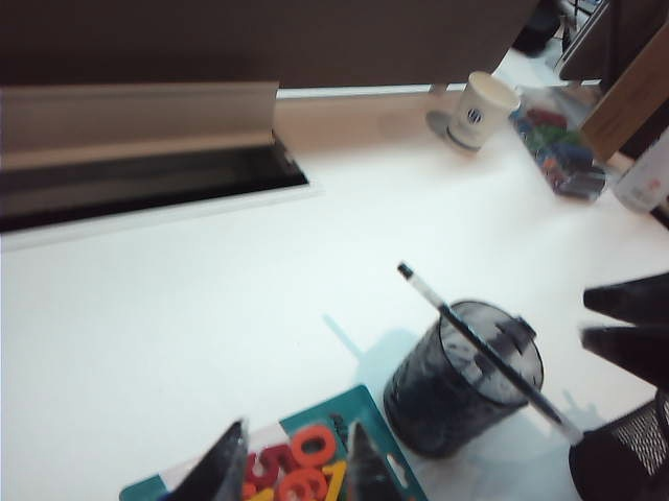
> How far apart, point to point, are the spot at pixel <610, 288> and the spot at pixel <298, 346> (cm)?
22.4 cm
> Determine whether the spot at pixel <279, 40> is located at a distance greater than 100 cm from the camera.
No
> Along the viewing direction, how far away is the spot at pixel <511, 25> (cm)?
69.1 cm
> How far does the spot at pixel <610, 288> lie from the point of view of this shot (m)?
0.250 m
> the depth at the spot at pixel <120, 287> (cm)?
35.7 cm
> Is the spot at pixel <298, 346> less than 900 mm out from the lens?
Yes
